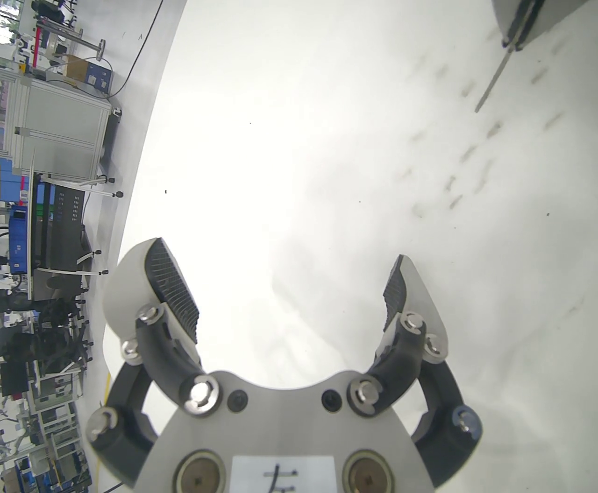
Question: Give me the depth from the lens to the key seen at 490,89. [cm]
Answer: Somewhere near 10.1 cm.

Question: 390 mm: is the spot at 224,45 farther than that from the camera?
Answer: No

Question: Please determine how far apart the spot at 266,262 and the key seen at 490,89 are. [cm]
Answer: Looks like 17.3 cm.

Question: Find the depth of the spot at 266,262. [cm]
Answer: That's 18.7 cm.

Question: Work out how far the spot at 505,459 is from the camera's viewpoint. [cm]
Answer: Close to 10.2 cm.

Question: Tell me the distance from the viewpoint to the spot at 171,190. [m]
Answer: Around 0.270 m.

